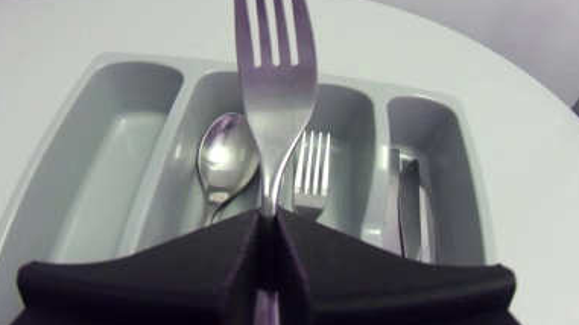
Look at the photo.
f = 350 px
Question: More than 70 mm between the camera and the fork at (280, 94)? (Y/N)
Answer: Y

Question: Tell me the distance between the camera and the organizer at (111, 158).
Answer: 246 mm

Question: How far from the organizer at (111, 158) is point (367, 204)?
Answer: 192 mm

